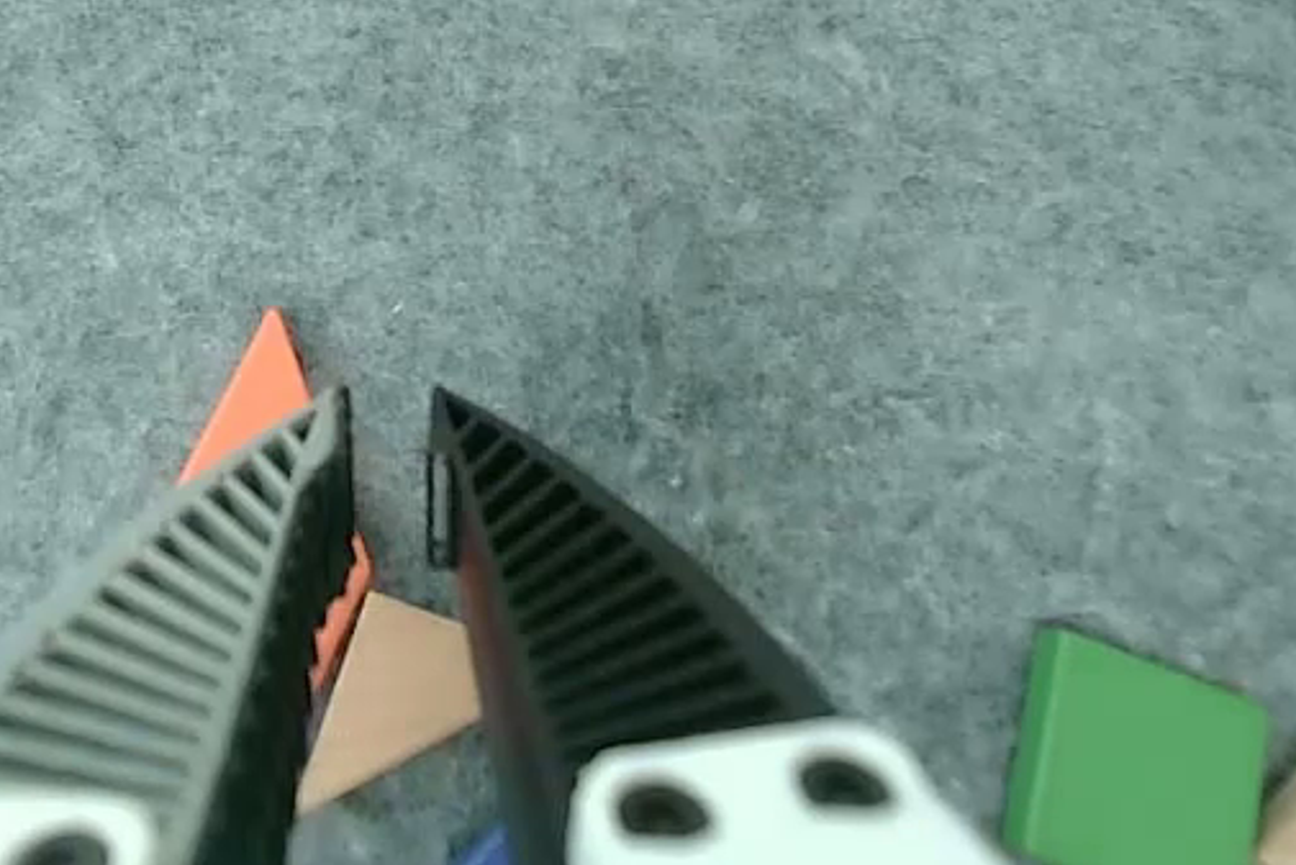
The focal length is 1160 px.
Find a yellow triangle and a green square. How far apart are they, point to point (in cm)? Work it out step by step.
Yellow triangle: pixel (404, 689), depth ≈ 17.5 cm
Green square: pixel (1135, 784), depth ≈ 18.1 cm
Difference in the image plane ≈ 11.5 cm
Depth difference = 18.1 − 17.5 = 0.6 cm
Straight-line distance = √(difference in the image plane² + depth difference²) = √(11.5² + 0.6²) = 11.5 cm
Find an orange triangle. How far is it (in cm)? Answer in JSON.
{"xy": [268, 386], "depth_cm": 19.0}
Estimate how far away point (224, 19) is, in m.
0.228
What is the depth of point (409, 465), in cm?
19.7
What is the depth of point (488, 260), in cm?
21.4
